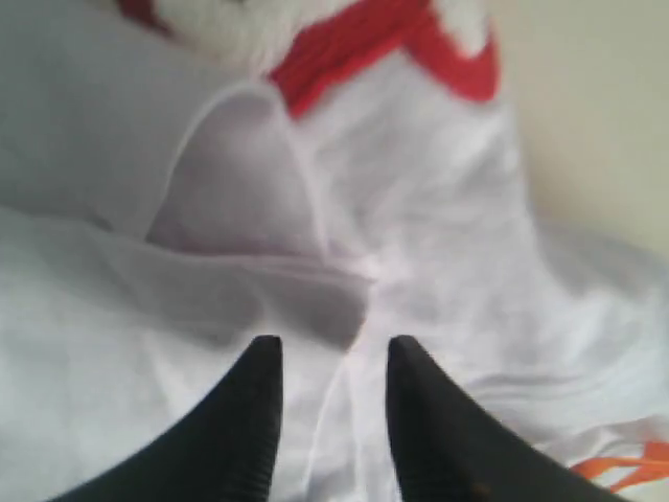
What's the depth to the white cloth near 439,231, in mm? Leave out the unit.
122

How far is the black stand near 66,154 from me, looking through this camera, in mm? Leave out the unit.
not in this picture

